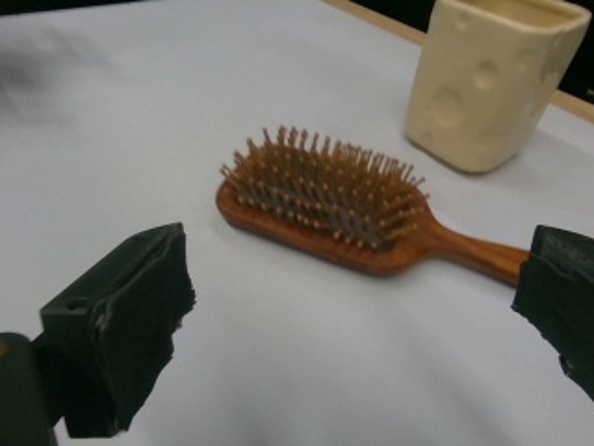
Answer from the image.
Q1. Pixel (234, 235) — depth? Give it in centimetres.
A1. 24.9 centimeters

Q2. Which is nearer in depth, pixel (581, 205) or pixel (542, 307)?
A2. pixel (542, 307)

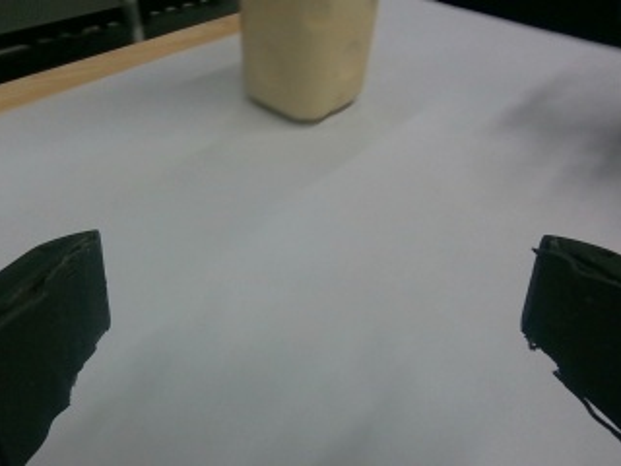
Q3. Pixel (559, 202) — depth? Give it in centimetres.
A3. 29.2 centimeters

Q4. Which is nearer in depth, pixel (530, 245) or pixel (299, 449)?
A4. pixel (299, 449)

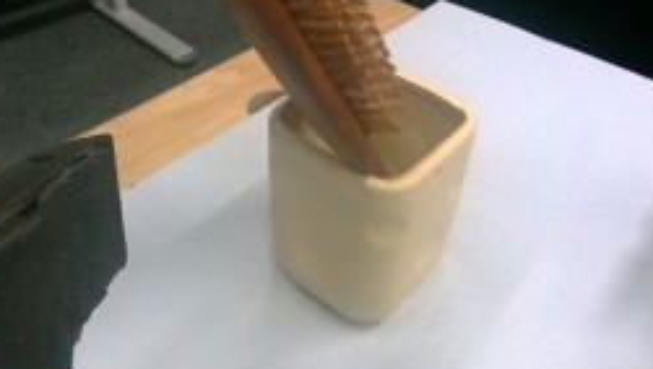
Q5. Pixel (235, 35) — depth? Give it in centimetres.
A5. 175.3 centimeters

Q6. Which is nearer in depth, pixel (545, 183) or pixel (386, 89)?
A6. pixel (386, 89)

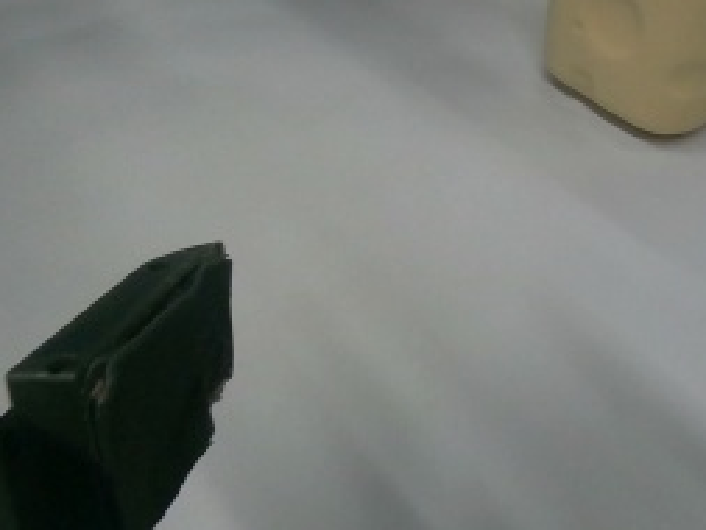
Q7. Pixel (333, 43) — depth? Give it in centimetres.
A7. 30.7 centimeters

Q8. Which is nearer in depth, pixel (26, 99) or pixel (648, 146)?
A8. pixel (648, 146)

